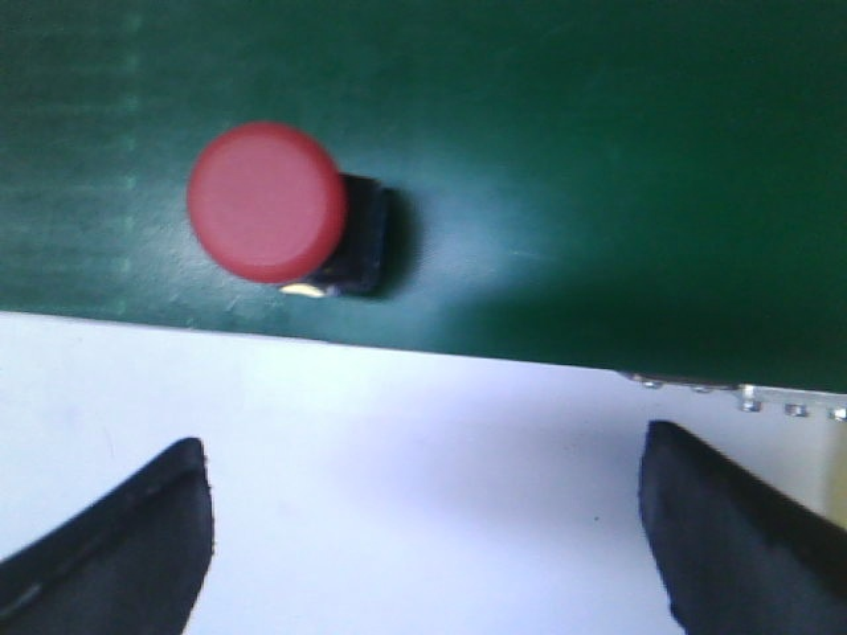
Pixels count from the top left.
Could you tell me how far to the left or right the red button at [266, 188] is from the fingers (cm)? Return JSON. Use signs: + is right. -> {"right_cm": -3.8}
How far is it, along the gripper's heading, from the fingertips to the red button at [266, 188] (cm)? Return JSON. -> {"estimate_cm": 5.0}
